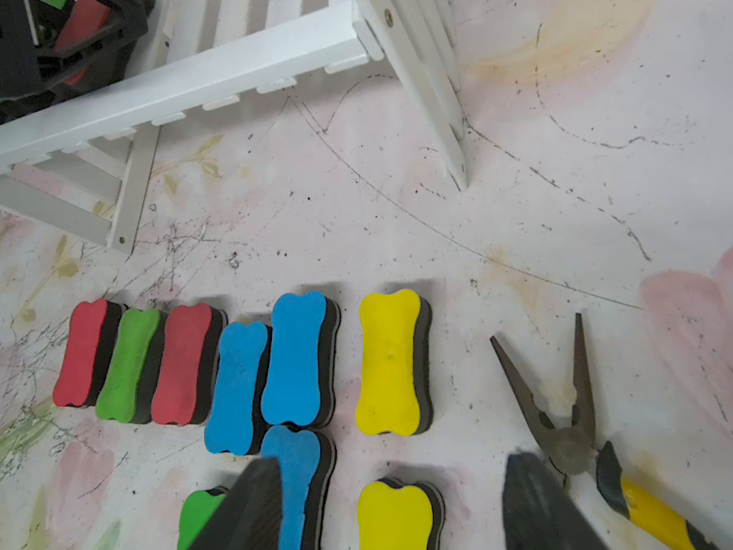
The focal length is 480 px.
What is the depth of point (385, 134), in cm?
34.2
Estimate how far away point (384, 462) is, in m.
0.259
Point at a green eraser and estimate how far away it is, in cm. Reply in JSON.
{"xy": [135, 364], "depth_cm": 32.6}
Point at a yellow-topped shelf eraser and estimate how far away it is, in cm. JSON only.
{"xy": [395, 316], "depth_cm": 26.6}
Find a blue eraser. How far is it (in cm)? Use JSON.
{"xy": [234, 426], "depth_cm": 28.0}
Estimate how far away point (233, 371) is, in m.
0.295
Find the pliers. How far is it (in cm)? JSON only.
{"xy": [571, 450], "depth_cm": 21.8}
